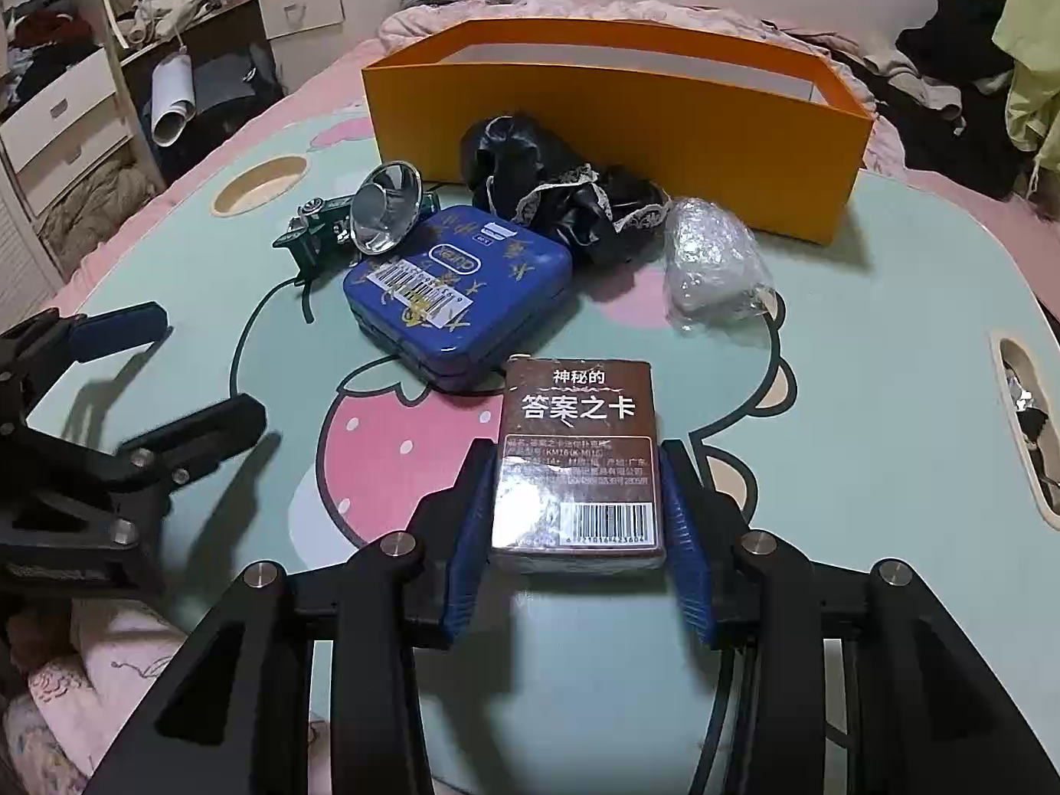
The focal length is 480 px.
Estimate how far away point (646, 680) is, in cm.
9.0
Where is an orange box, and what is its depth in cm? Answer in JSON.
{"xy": [757, 128], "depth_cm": 16.4}
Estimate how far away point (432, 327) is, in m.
0.14
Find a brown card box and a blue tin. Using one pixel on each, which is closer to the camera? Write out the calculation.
Brown card box: at (577, 491), depth ~ 10.3 cm
Blue tin: at (459, 294), depth ~ 14.6 cm
Comparison: 10.3 < 14.6
Closer: brown card box
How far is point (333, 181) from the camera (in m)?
0.25
